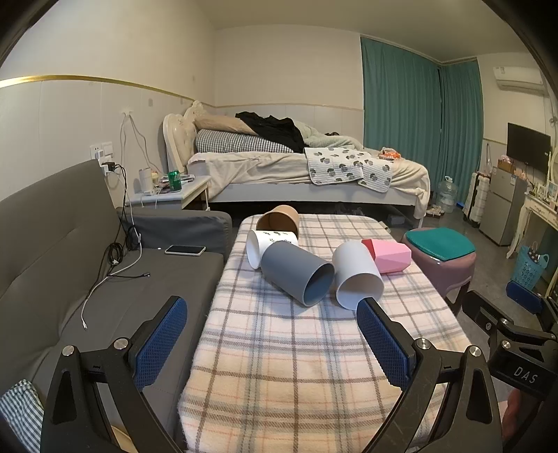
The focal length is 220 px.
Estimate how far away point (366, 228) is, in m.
0.543
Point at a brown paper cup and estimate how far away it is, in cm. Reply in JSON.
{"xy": [281, 217], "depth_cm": 43.4}
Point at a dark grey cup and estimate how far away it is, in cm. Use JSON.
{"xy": [297, 271], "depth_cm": 28.9}
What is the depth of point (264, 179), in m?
1.491
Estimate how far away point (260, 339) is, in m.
0.252
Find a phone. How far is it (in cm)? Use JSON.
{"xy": [190, 250], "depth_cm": 82.3}
